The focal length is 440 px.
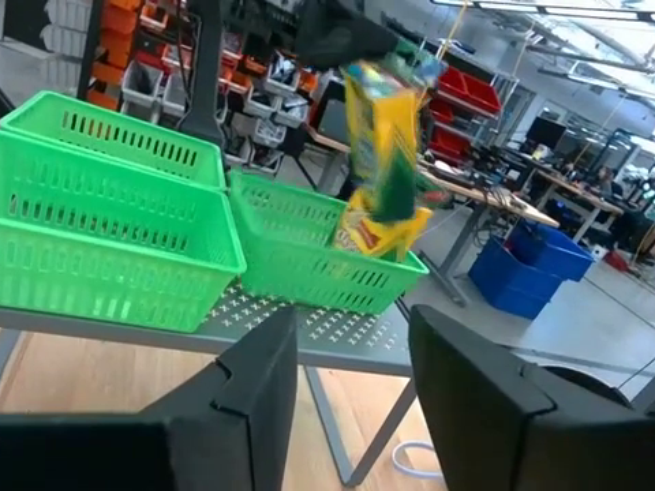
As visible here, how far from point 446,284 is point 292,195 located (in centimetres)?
281.9

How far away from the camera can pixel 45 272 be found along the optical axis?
20.9cm

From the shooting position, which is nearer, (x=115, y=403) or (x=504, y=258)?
(x=115, y=403)

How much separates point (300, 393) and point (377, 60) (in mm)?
343

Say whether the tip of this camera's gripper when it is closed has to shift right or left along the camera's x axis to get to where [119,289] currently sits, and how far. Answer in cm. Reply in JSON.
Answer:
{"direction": "left", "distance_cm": 11.6}

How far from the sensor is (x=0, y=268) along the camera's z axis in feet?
0.659

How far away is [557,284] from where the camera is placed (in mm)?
3049

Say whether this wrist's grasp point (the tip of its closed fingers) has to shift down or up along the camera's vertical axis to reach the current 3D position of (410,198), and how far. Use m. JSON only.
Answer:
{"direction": "up", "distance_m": 0.053}

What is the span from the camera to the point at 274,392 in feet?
0.239

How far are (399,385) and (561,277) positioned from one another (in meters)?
2.874

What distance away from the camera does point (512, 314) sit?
311.6 centimetres

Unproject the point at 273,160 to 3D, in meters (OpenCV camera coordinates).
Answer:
(-0.281, -0.441, 2.263)

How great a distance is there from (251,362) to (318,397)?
43.7cm

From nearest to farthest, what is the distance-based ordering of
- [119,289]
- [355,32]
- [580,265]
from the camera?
[119,289], [355,32], [580,265]

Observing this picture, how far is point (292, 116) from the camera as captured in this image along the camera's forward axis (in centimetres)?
210.9

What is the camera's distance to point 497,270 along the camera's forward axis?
10.148 ft

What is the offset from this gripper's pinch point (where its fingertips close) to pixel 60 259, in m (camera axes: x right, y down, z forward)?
(-0.136, -0.012, 0.097)

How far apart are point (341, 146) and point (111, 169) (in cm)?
191.9

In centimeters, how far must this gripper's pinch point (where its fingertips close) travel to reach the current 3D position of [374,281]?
23.8

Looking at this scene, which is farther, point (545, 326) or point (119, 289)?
point (545, 326)

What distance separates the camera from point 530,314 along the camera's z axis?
3172mm

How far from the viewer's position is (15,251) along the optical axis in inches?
7.77

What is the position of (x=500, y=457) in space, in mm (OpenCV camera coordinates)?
(25, 31, 65)

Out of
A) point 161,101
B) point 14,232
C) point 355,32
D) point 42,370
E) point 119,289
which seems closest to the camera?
point 14,232

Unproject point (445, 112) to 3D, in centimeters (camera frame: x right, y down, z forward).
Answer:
(112.4, -127.4, 424.4)

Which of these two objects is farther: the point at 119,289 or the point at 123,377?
the point at 123,377

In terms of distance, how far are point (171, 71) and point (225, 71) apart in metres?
0.291
